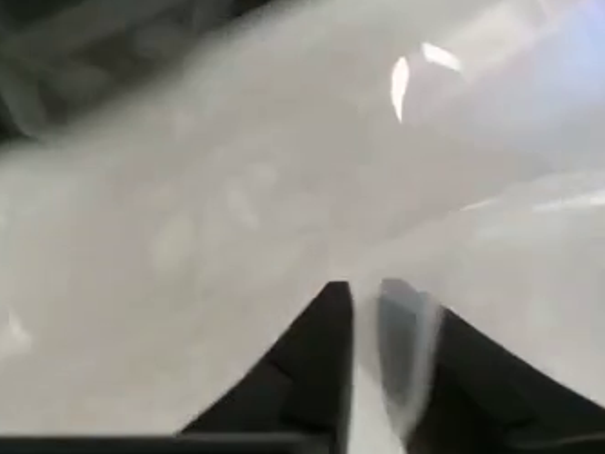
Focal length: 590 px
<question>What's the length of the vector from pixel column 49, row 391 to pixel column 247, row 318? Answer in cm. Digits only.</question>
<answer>4.5</answer>
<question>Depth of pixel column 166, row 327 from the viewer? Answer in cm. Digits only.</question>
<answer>13.9</answer>
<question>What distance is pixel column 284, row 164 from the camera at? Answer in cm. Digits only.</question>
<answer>15.3</answer>
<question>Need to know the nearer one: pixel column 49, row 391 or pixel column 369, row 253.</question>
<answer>pixel column 49, row 391</answer>
